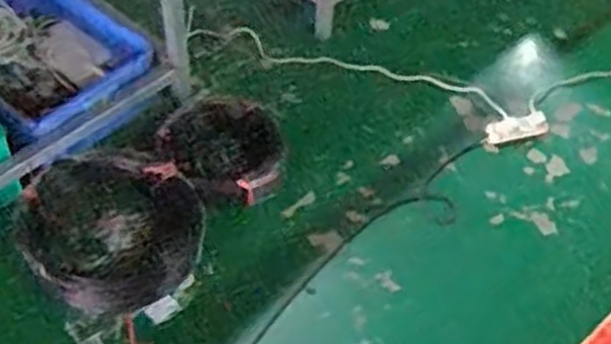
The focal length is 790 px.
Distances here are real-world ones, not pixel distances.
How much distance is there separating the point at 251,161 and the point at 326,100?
1.134ft

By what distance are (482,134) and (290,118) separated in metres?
0.525

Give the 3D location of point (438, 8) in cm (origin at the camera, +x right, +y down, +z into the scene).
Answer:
(41.8, -51.5, 249.1)

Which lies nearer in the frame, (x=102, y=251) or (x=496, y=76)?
(x=102, y=251)

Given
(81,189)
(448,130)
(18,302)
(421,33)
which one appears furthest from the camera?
(421,33)

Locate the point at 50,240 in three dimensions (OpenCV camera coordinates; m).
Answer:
(-0.593, 0.160, 1.834)

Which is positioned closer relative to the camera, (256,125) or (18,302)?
(18,302)

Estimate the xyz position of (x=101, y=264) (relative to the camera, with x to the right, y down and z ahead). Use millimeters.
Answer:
(-472, 215, 1823)

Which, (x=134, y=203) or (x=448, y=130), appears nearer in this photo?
(x=134, y=203)

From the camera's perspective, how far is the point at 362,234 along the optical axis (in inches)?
76.14

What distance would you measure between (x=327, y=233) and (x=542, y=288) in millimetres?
527

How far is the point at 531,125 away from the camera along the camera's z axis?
2.155 meters

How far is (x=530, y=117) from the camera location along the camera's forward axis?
2.182m

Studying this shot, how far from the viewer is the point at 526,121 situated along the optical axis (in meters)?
2.164

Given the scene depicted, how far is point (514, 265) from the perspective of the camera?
1902 millimetres

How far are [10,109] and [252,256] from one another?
684 mm

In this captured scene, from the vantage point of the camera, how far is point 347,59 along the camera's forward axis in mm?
2390

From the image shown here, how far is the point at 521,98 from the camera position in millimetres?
2286

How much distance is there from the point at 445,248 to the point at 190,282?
24.55 inches

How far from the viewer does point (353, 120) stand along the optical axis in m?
2.181

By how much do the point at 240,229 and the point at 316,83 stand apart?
58.8 cm

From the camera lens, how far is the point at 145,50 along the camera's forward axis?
2.088 metres

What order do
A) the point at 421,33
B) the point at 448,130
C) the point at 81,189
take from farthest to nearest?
the point at 421,33
the point at 448,130
the point at 81,189
